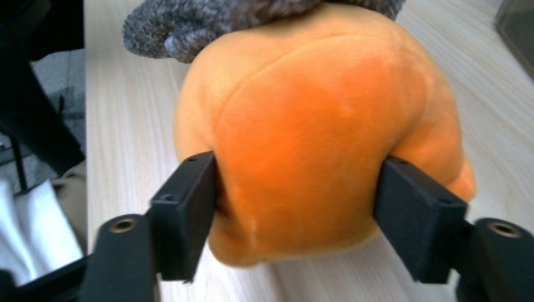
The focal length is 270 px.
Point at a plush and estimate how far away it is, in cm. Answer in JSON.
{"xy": [315, 113], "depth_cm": 7.6}
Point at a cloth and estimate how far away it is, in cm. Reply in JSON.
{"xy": [208, 19], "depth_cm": 11.9}
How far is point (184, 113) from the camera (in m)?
0.099
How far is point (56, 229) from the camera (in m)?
0.254
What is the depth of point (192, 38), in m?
0.128
